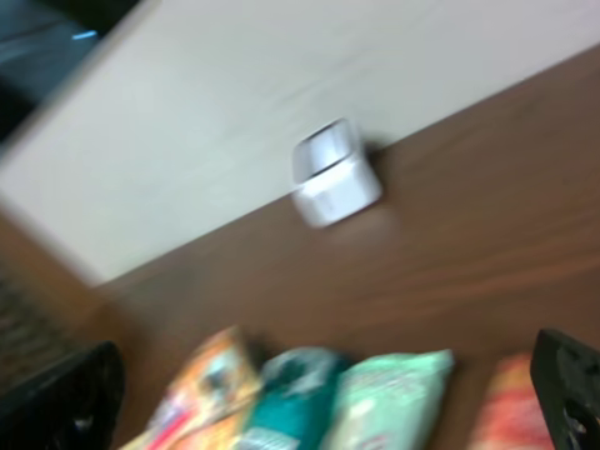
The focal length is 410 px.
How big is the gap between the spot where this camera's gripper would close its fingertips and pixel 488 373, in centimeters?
20.2

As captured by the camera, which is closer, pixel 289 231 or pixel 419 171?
pixel 419 171

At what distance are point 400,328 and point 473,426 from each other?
0.330 ft

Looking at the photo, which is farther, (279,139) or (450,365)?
(279,139)

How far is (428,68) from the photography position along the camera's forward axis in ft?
1.750

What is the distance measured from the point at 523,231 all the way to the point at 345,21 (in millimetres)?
363

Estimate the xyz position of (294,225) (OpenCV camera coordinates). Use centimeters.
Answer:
(-0.7, 0.1, 60.3)

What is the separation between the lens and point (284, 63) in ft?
1.913

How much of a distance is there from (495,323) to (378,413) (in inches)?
4.01

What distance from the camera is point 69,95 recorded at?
728mm

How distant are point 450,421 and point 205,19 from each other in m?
0.575

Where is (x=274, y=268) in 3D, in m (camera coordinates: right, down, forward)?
(-0.033, 0.057, 0.543)

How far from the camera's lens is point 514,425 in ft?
0.643

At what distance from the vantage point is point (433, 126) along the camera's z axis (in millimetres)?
559

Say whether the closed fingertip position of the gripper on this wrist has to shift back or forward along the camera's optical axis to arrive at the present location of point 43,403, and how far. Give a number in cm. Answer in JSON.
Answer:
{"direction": "back", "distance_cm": 2.4}

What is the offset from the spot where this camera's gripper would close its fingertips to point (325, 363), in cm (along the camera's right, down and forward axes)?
(1.5, 6.9, 20.9)

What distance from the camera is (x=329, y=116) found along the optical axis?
0.616 meters

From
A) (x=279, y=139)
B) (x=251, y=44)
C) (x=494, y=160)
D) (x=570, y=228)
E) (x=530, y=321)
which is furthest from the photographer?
(x=279, y=139)

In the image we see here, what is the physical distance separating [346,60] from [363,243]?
26.8cm

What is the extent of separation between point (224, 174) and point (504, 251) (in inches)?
20.97

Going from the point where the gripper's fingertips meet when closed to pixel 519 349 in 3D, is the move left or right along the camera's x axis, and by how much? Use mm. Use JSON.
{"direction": "right", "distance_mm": 134}

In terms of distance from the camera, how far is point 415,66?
53.7cm

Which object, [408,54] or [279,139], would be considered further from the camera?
[279,139]

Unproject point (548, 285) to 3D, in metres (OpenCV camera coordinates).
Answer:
(0.169, 0.041, 0.267)

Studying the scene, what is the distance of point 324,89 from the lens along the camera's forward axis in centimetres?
59.1

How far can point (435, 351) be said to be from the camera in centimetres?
28.7

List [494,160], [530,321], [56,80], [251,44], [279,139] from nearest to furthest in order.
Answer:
[530,321] → [494,160] → [251,44] → [279,139] → [56,80]
